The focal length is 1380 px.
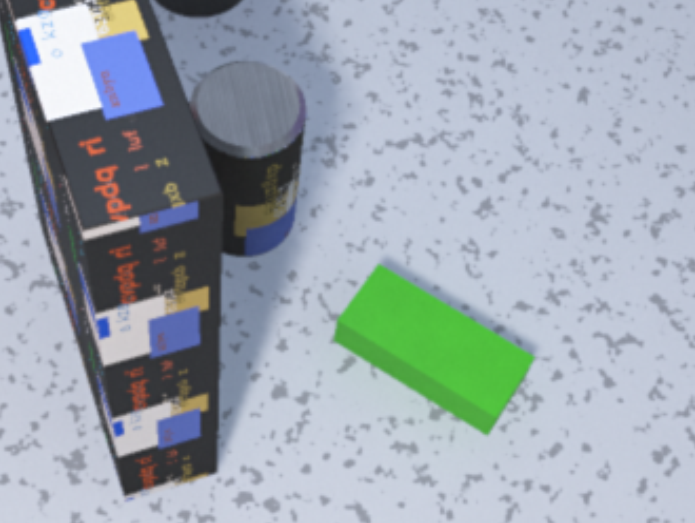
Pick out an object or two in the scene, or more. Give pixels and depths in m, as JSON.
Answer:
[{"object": "can", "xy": [253, 150], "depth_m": 0.763}, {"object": "block", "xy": [432, 349], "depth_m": 0.816}, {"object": "box", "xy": [110, 163], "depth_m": 0.530}]

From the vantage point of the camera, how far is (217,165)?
30.62 inches

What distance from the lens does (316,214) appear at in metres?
0.887

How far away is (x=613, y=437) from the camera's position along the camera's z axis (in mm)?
830

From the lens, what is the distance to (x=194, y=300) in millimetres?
597

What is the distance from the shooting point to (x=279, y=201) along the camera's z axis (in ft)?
2.684

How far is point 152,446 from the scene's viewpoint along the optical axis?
724mm

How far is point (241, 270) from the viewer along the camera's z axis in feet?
2.828

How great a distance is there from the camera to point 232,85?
2.562 feet
